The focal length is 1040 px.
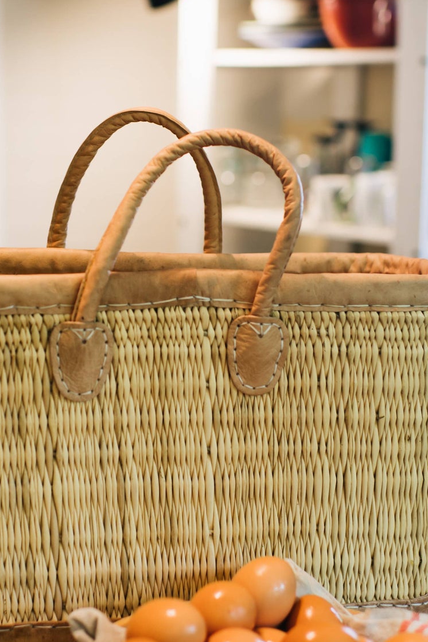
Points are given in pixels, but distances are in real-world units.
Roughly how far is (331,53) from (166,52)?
2.07 ft

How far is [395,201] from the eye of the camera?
2139 mm

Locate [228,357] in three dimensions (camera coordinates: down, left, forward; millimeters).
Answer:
(26, -10, 762)

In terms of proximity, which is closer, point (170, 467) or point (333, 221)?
point (170, 467)

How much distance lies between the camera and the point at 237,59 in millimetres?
2470

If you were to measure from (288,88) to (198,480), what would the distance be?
2.23 meters

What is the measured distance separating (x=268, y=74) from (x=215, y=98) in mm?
239

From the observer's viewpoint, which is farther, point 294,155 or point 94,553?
point 294,155

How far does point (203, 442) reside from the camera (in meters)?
0.77

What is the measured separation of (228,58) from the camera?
8.12 ft

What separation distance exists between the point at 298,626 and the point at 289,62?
1879 millimetres

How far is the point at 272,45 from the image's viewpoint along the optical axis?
2418 mm

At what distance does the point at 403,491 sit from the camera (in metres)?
0.81

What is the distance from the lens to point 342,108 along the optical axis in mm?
2759

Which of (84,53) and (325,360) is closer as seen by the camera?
(325,360)

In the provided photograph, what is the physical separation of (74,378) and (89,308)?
0.18 feet

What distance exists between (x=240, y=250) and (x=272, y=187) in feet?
0.82

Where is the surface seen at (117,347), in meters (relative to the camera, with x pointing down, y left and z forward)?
(0.02, 0.07, 0.74)

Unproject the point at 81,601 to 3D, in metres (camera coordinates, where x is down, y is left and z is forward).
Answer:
(0.20, 0.10, 0.76)

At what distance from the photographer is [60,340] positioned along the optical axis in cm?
73

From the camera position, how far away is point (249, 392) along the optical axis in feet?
2.52
